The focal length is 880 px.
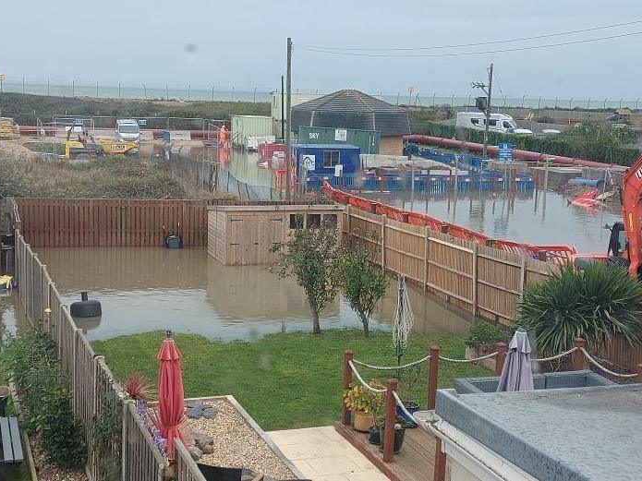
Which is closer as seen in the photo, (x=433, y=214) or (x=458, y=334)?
(x=458, y=334)

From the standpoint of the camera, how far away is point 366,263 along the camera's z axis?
17965 mm

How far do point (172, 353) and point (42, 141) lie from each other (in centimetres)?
5267

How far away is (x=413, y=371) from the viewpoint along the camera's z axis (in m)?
15.4

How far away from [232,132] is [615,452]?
65.2m

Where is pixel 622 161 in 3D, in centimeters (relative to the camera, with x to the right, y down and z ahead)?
(1969, -520, 5783)

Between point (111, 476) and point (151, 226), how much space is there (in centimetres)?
2017

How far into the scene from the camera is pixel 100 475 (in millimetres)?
9438

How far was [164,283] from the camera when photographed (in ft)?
77.1

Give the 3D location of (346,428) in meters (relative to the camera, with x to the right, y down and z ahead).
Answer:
(0.36, 2.65, 12.36)

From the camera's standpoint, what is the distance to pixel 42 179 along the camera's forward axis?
37.0 meters

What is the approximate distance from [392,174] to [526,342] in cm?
3494

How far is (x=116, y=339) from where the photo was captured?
676 inches

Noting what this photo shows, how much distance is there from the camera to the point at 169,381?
29.4ft

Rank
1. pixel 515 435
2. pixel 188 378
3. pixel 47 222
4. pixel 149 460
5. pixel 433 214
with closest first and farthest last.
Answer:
pixel 515 435
pixel 149 460
pixel 188 378
pixel 47 222
pixel 433 214

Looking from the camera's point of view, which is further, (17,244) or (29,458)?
(17,244)

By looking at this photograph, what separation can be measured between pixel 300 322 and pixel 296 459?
834 cm

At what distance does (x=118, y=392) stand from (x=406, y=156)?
5292cm

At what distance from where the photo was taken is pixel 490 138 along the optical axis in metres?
72.7

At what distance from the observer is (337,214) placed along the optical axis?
2740 cm

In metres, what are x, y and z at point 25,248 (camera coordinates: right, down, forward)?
(-6.22, 0.17, 18.29)

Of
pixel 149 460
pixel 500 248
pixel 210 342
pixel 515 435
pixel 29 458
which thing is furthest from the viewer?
pixel 500 248

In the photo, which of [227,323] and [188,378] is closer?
[188,378]
